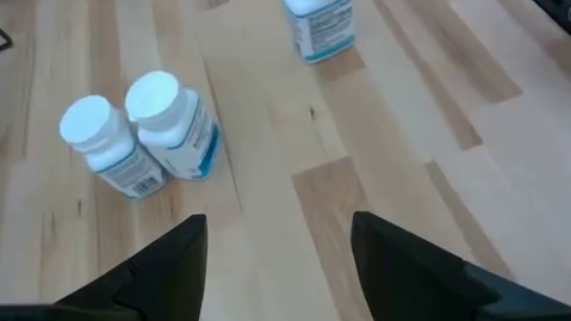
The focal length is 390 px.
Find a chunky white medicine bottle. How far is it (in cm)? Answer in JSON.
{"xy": [180, 134], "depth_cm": 26.6}
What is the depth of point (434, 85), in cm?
29.7
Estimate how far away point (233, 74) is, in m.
0.359
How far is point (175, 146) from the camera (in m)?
0.271
